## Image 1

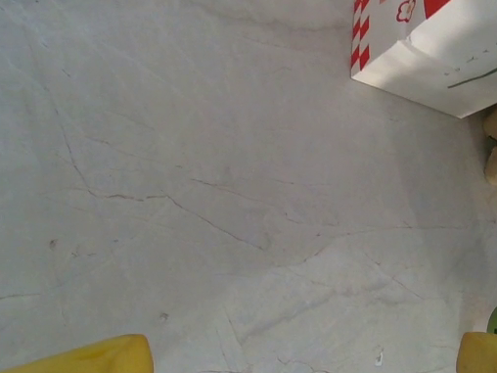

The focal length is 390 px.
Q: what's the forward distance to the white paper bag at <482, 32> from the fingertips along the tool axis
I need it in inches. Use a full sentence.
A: Counting only the direction the gripper points, the white paper bag at <482, 32> is ahead of the jaw tips by 6.5 in.
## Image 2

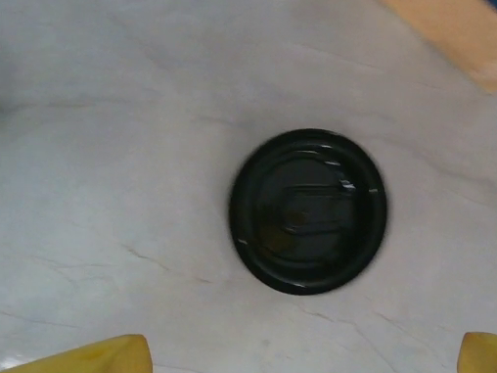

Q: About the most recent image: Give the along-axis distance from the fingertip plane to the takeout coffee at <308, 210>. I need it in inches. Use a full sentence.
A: Measured along the approach axis, the fingertips are short of the takeout coffee at <308, 210> by 5.3 in.
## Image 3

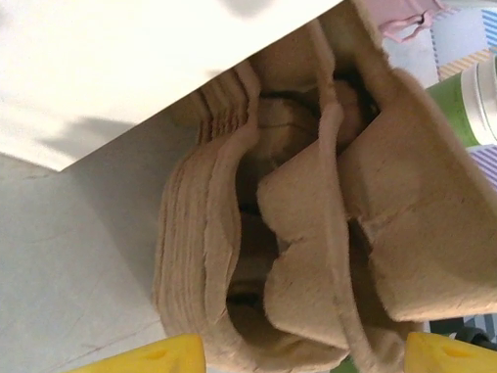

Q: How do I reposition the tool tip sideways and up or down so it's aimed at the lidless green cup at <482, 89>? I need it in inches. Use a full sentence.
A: The lateral and vertical move bringing the gripper in line with the lidless green cup at <482, 89> is 6.9 in to the right and 0.6 in up.
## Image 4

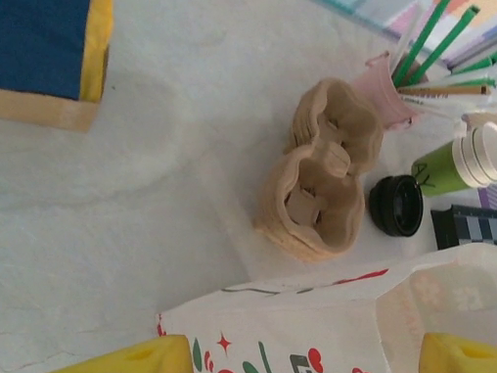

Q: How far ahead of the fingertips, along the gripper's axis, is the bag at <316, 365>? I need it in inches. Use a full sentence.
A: In the pointing direction, the distance still to close between the jaws and the bag at <316, 365> is 2.2 in.
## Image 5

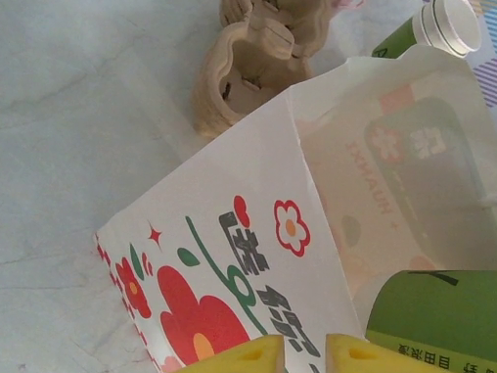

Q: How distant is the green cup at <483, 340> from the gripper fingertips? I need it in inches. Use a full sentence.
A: The gap from the gripper tips to the green cup at <483, 340> is around 2.9 in.
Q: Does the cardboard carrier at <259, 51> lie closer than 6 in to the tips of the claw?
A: No
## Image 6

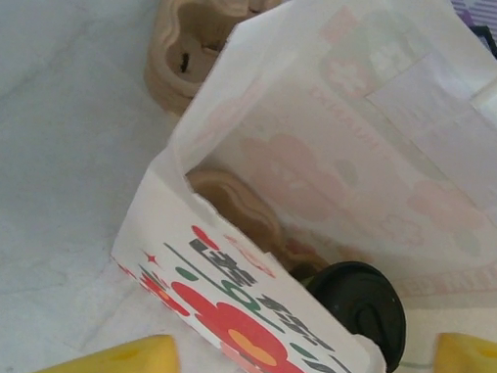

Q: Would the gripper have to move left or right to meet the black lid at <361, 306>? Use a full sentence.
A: Relative to my fingers, the black lid at <361, 306> is on my right.
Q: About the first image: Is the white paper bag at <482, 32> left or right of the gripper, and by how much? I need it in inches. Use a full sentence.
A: I need to move sideways to line up with the white paper bag at <482, 32>, and the move is 4.0 in to the right.
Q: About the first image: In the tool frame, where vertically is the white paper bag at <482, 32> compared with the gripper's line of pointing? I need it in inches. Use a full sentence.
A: Aligning the fingers with the white paper bag at <482, 32>, as seen in the wrist camera, takes a vertical move of 2.7 in up.
